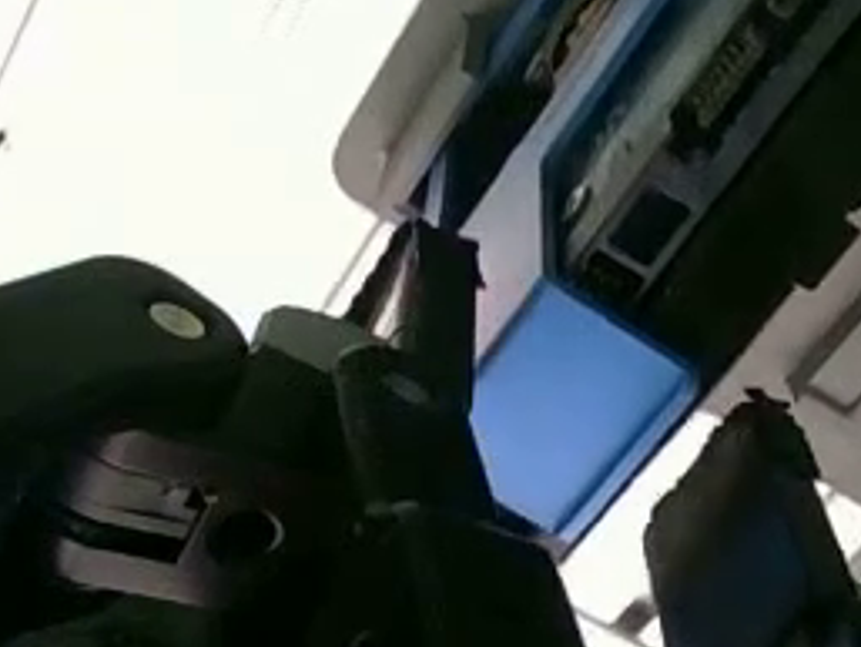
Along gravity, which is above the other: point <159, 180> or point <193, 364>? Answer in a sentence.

It's point <193, 364>.

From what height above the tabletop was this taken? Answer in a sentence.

It's 288 mm up.

